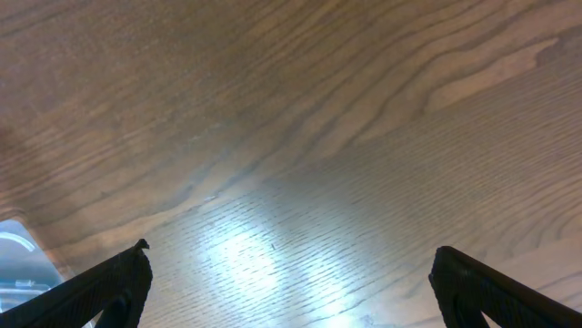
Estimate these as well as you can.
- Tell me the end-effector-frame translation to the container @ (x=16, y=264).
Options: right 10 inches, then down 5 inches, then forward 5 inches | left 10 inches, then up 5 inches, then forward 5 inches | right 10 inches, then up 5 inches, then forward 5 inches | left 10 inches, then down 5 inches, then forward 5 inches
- left 10 inches, then down 5 inches, then forward 5 inches
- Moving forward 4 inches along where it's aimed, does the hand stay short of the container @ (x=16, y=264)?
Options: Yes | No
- Yes
